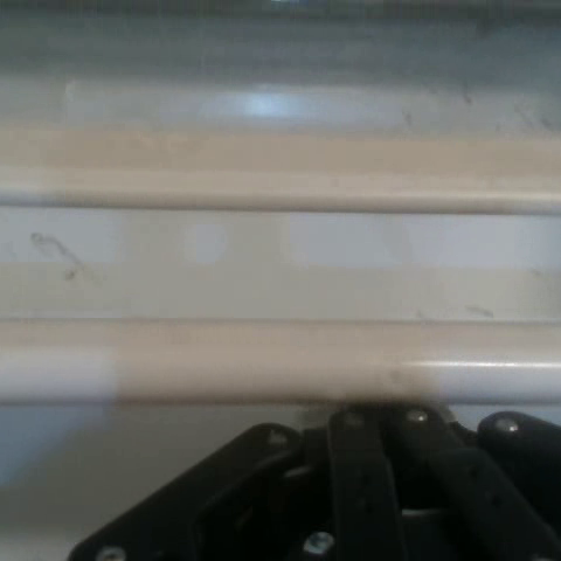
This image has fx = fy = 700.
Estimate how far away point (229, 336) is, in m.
0.16
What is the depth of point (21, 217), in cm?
31.4
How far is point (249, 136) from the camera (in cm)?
15.7
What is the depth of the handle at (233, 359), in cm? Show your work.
Physical size ≈ 1.8 cm
Edges: (233, 323), (233, 401)
Size in pixels = 401 - 323 = 78 px
Distance = focal length * physical size / size in pixels = 700 * 1.8 / 78 = 16.2 cm
